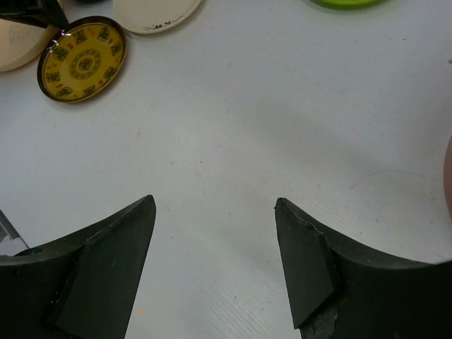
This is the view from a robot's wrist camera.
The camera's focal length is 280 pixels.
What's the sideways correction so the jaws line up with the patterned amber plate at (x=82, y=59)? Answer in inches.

left by 8.6 inches

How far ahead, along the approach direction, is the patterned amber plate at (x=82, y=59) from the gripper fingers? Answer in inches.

approximately 12.7 inches

